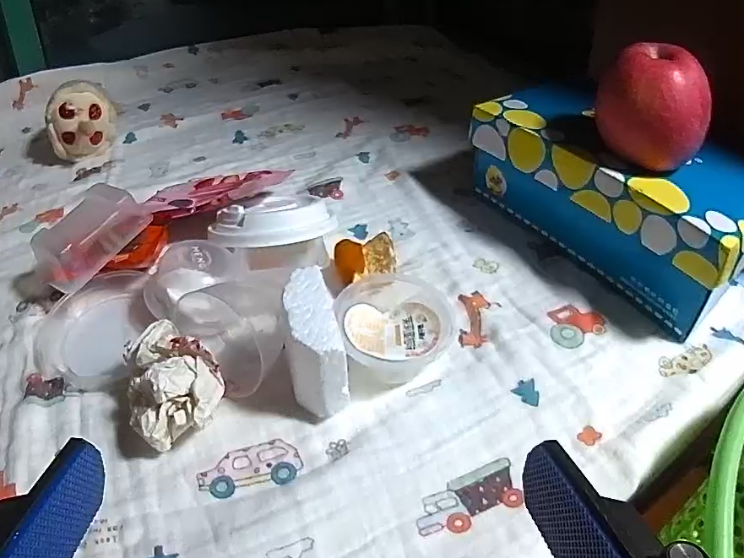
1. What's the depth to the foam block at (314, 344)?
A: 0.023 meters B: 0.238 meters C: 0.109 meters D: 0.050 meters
B: 0.238 meters
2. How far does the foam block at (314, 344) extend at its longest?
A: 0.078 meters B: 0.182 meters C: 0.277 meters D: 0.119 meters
A: 0.078 meters
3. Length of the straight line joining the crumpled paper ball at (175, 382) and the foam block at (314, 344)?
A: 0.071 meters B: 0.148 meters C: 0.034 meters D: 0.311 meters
A: 0.071 meters
